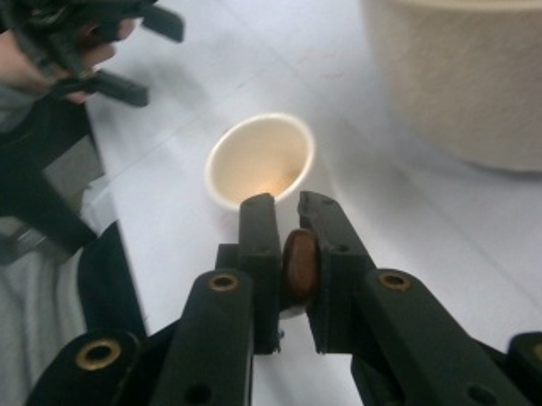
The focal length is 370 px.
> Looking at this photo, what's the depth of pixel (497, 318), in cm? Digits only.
18.5
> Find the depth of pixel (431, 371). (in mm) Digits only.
51
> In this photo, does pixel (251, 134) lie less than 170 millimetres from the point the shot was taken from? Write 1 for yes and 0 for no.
0
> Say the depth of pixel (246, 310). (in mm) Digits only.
63
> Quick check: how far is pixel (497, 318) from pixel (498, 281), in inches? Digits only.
0.7
